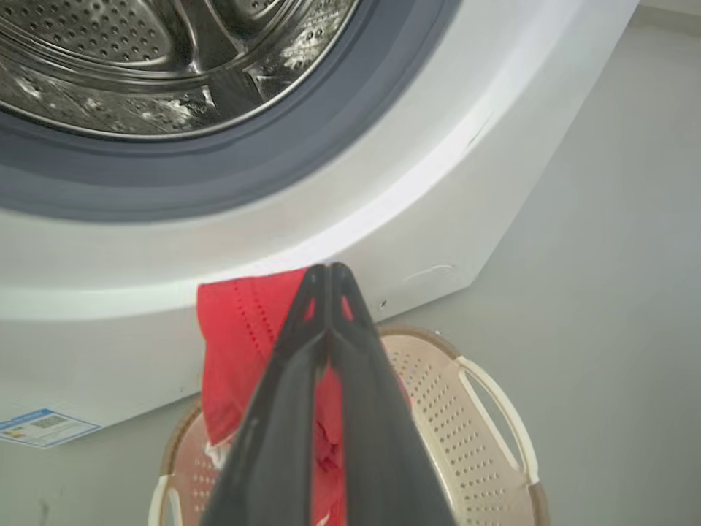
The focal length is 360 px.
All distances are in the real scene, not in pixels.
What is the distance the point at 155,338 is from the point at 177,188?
15.8cm

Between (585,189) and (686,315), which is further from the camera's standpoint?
(585,189)

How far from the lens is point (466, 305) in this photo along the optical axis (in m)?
0.576

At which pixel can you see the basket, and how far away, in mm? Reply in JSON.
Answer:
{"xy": [456, 380], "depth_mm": 384}

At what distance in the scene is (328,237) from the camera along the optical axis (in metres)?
0.326

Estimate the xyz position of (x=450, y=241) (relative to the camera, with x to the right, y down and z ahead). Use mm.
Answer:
(110, -24, 402)

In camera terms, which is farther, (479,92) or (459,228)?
(459,228)

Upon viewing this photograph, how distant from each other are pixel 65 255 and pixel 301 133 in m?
0.183

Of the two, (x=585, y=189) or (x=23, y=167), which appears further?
(x=585, y=189)

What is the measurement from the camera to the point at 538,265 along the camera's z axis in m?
0.622

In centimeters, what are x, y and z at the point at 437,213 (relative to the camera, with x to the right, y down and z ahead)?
(8.2, -4.7, 34.4)

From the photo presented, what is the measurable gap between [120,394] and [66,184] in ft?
0.896

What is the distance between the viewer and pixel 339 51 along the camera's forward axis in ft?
0.875

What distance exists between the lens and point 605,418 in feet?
1.583

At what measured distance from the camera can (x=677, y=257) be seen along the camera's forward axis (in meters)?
0.635

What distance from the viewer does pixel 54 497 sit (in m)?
0.414

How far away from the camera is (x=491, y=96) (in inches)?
10.64

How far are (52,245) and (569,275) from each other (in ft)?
2.236
